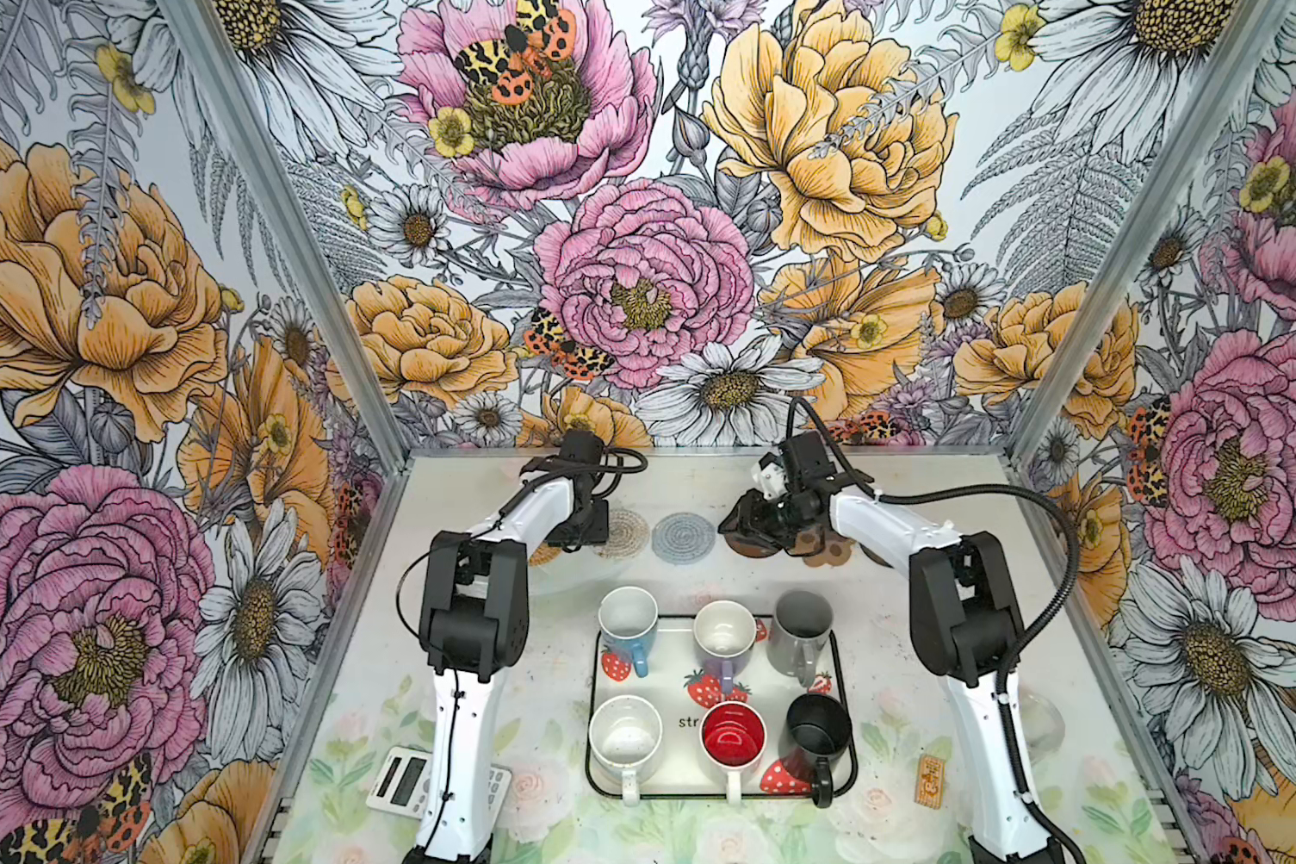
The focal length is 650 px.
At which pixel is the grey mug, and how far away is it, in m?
(803, 616), 0.908 m
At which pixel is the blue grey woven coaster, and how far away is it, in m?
(679, 537), 1.109 m
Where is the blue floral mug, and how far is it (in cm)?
(627, 615), 94.2 cm
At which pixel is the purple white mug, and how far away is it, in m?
(726, 629), 0.931 m
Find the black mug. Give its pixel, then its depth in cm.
(820, 725), 88.0 cm
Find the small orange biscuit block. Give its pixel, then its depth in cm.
(929, 791), 83.1 cm
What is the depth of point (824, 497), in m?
0.831
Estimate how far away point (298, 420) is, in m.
0.975
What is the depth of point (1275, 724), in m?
0.749
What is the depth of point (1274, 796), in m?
0.748
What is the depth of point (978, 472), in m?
1.236
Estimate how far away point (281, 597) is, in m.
0.929
